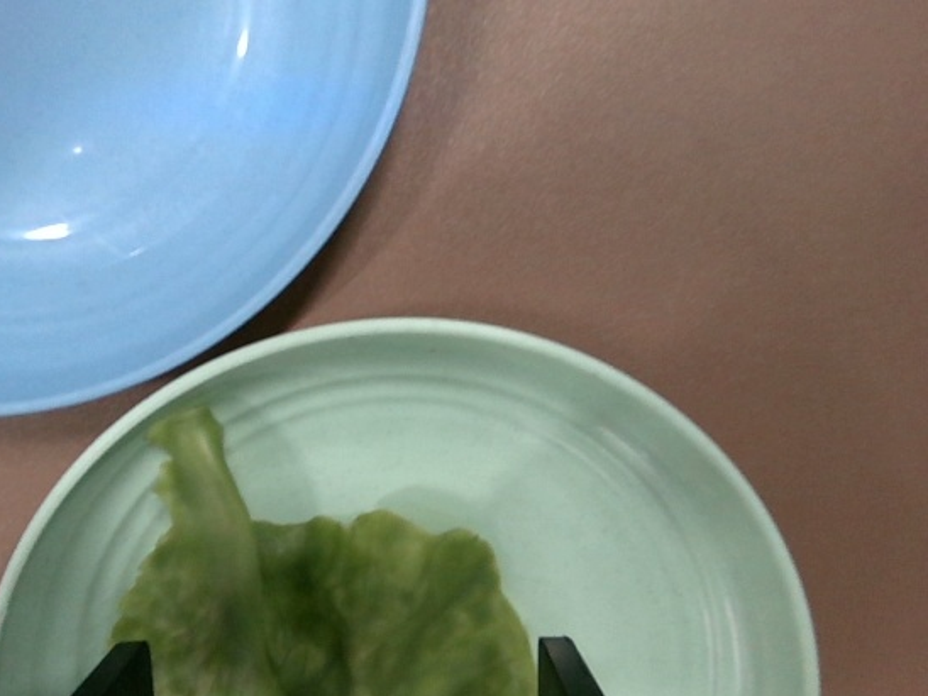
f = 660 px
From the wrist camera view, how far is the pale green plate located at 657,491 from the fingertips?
0.086 metres
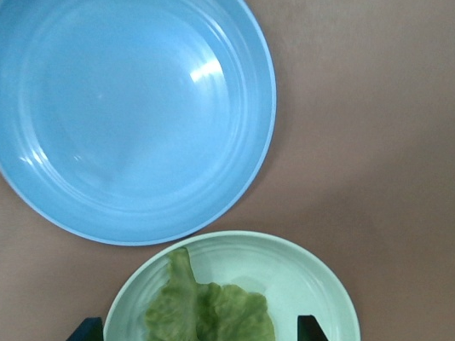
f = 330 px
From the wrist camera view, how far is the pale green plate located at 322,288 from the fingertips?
0.128 metres
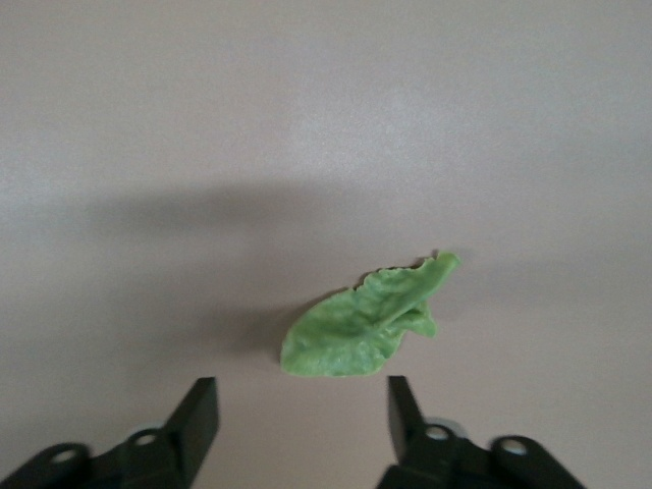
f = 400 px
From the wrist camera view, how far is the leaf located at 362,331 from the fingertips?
0.126 metres
